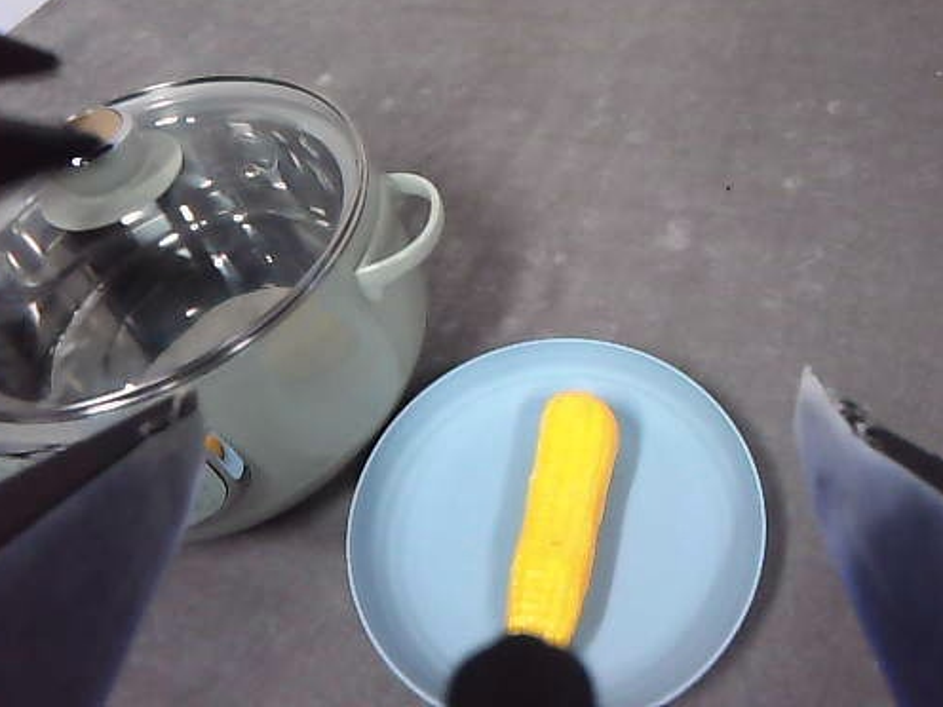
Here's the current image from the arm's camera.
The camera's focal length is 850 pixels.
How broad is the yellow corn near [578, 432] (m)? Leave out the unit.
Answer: 0.035
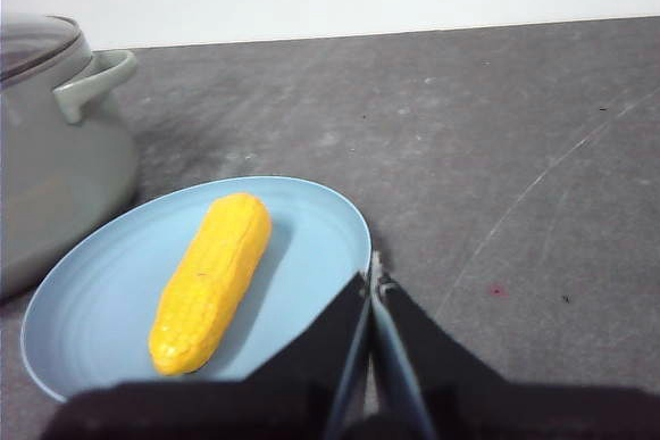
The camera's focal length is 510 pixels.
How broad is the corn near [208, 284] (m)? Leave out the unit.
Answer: 0.039
